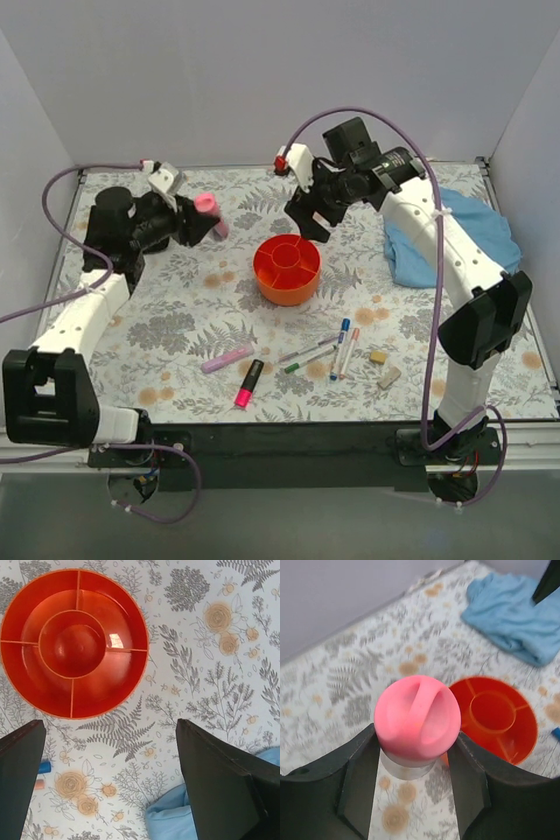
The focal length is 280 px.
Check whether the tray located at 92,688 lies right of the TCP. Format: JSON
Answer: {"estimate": false}
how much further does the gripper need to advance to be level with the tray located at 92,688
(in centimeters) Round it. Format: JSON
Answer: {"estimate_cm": 14}
